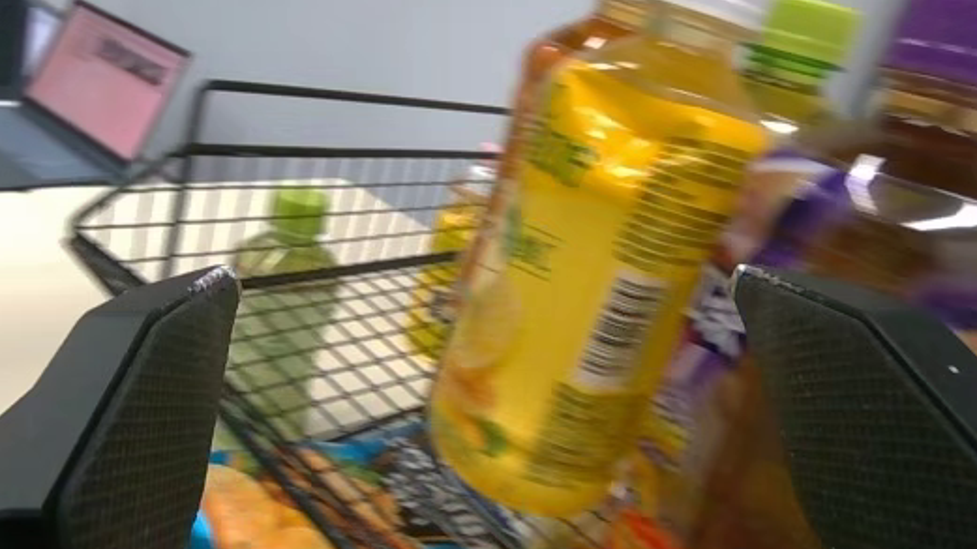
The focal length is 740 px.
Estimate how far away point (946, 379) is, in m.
0.068
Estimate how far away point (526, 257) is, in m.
0.191
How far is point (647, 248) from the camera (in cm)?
17.0
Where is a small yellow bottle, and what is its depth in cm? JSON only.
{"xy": [646, 137], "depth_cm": 17.1}
